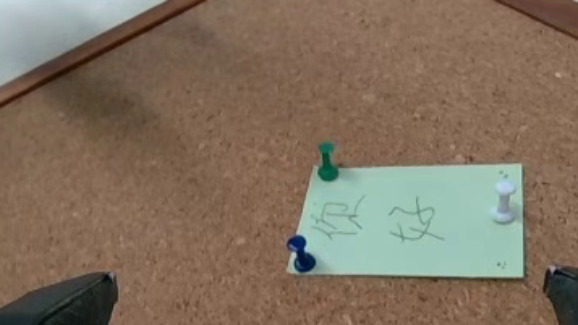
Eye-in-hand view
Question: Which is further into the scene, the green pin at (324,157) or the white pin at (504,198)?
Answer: the green pin

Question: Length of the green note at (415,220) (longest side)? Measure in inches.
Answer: around 3.0in

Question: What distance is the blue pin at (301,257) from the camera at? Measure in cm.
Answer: around 21.5cm

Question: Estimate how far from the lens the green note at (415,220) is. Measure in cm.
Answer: around 21.9cm

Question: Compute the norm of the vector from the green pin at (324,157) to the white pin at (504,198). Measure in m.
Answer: around 0.067m

